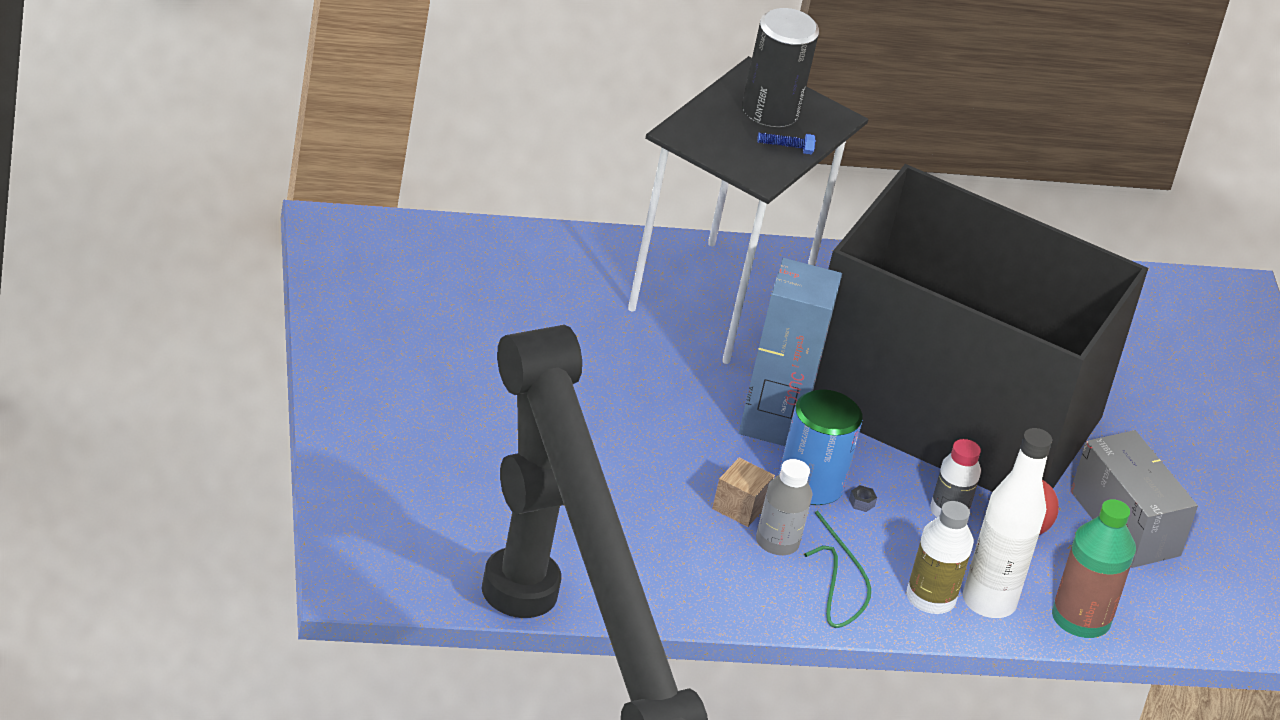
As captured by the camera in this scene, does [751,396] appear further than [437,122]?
No

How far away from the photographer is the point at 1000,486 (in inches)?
166.88

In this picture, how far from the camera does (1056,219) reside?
640.0 cm

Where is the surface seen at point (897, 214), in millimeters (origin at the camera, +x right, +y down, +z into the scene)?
(292, -165, 4581)

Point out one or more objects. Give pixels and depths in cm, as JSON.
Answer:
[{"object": "bottle", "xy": [785, 509], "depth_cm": 429.4}, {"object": "box", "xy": [1140, 490], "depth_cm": 439.7}]

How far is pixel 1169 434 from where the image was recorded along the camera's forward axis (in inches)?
181.27

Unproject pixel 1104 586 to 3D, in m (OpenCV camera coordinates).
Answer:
(0.491, 0.239, 4.267)

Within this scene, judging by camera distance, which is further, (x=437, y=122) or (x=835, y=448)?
(x=437, y=122)

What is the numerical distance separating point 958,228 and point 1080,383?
279 millimetres

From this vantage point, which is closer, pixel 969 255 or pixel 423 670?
pixel 969 255

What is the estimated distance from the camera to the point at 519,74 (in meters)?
6.463

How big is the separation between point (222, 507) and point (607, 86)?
1.234m

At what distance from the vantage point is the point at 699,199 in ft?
20.623

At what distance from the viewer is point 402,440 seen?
14.365 feet

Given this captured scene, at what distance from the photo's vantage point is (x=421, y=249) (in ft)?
15.223

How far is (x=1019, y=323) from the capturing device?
4584 mm

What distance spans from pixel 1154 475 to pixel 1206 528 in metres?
0.112

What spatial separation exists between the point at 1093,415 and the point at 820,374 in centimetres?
31.6
